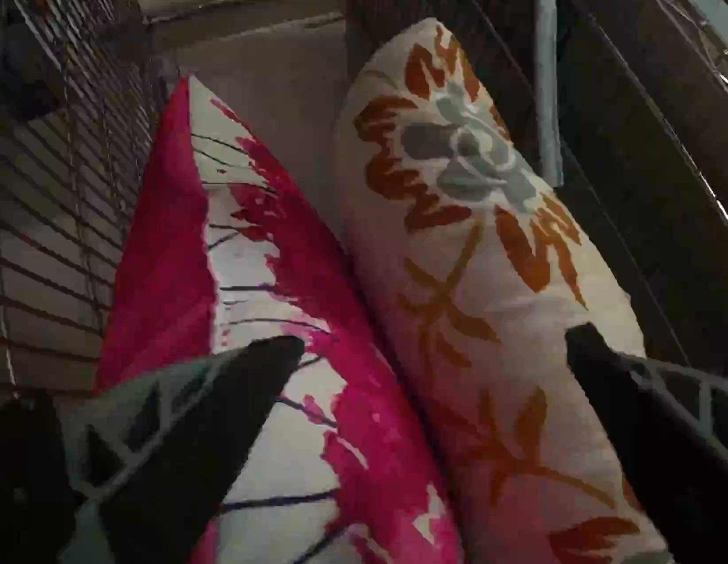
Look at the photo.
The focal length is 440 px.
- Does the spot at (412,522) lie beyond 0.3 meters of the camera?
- No
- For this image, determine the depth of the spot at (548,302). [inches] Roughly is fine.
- I'd say 6 inches.
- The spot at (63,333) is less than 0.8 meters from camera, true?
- Yes
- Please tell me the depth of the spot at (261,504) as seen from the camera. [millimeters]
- I'd estimate 122 millimeters.
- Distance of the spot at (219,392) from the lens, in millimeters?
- Close to 90 millimeters.
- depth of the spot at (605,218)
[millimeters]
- I'd estimate 313 millimeters.
